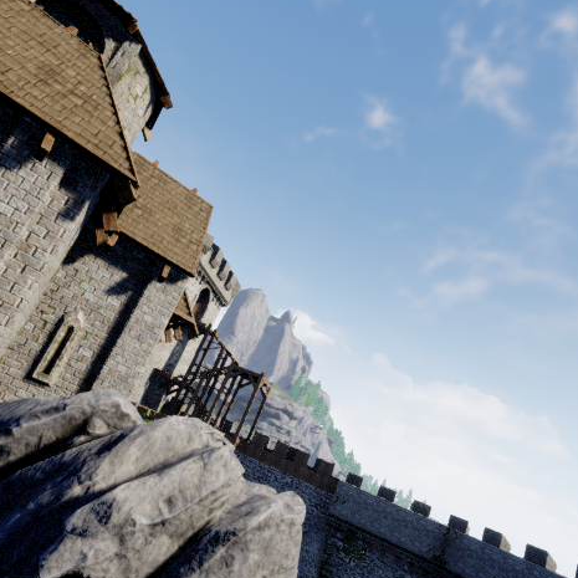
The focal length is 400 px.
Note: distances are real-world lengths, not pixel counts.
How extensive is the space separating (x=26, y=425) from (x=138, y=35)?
11644 millimetres

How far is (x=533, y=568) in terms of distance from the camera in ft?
75.9

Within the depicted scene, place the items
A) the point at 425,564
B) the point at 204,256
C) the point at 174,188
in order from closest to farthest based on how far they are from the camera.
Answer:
the point at 174,188 < the point at 425,564 < the point at 204,256

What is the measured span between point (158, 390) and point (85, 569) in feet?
115

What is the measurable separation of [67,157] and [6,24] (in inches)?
123

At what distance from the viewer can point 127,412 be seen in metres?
6.55

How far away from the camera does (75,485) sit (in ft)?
17.0

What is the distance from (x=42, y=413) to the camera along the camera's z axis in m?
5.99

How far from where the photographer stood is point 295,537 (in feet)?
21.3

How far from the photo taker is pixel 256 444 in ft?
107

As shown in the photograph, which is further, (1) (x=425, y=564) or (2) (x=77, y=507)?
(1) (x=425, y=564)

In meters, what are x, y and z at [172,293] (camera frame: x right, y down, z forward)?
(-3.33, 0.18, 11.00)

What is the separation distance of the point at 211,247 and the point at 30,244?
33.2 m

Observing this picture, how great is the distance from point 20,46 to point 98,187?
2.99m

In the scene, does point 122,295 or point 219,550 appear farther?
point 122,295

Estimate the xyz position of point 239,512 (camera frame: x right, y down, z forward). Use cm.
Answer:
(-79, 351, 586)

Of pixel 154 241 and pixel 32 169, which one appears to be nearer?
pixel 32 169

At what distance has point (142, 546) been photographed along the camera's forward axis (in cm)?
489

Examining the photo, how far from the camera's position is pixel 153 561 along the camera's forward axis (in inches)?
202

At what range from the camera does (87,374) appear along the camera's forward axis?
9.68 metres

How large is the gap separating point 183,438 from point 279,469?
28.0 meters

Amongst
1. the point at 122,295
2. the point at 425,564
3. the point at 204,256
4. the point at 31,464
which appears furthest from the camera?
the point at 204,256

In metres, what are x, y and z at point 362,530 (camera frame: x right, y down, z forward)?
(5.35, 17.98, 28.46)
